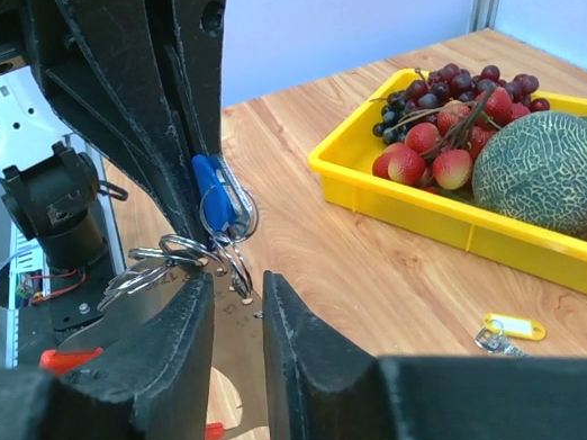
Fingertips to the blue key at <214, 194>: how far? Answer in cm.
2.9

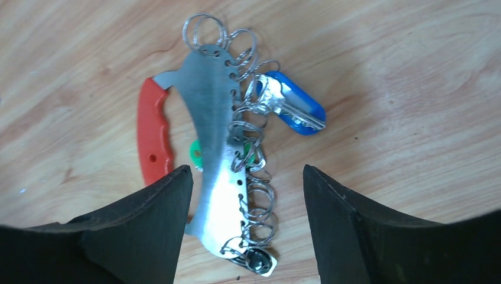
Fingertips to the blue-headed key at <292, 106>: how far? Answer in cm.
5.0

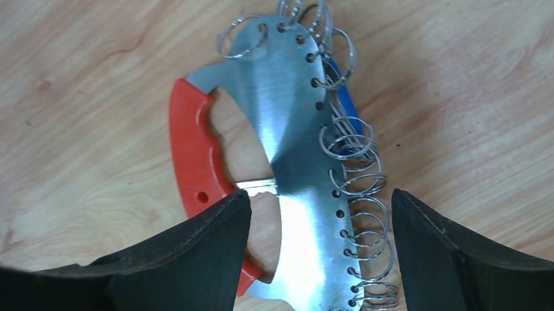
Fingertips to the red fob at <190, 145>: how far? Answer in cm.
6.6

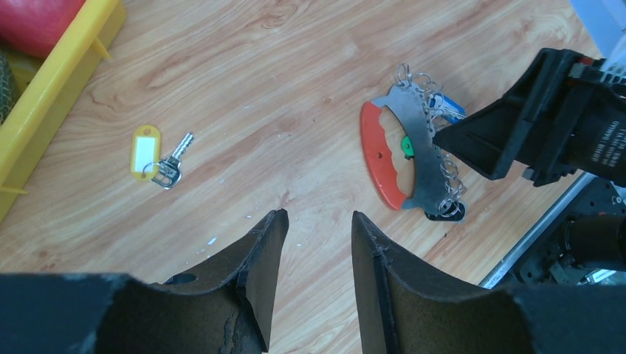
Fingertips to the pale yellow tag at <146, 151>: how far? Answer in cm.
19.6

